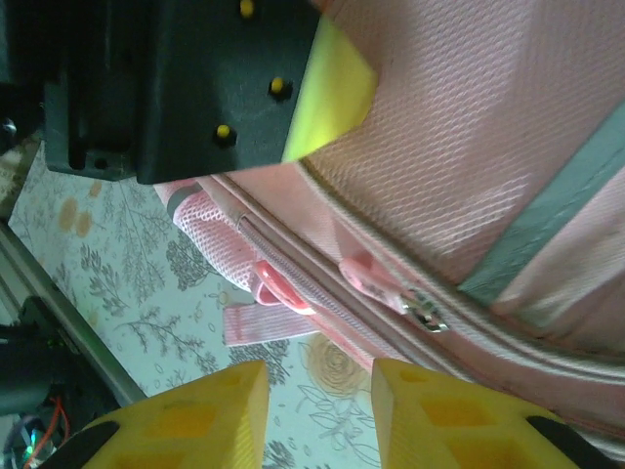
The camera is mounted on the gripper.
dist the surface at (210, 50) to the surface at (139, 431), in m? 0.072m.
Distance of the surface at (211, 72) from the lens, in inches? 3.1in.
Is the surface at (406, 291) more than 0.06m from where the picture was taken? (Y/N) Y.
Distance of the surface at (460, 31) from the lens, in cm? 10.4cm.
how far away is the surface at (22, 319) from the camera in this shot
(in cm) 40.6cm.
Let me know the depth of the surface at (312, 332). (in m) 0.226m.
